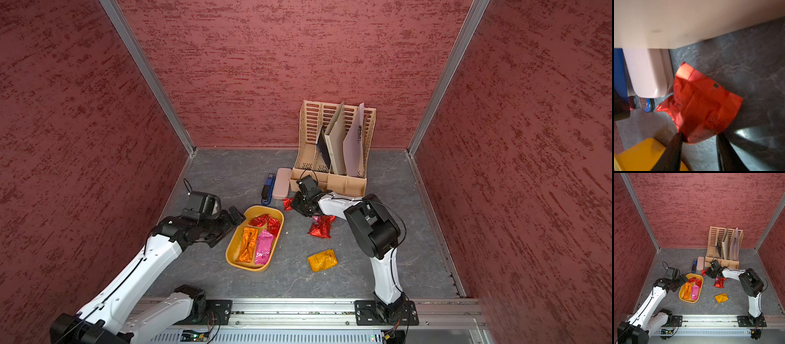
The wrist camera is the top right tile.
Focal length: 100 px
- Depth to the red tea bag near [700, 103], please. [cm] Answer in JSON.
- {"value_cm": 7.9}
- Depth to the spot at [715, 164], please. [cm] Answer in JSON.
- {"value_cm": 11.4}
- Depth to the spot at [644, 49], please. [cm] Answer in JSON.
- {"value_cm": 9.8}
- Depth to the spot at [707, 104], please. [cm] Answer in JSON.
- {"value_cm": 7.8}
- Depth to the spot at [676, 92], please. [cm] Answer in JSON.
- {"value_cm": 8.9}
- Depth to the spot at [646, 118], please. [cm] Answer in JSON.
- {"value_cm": 21.0}
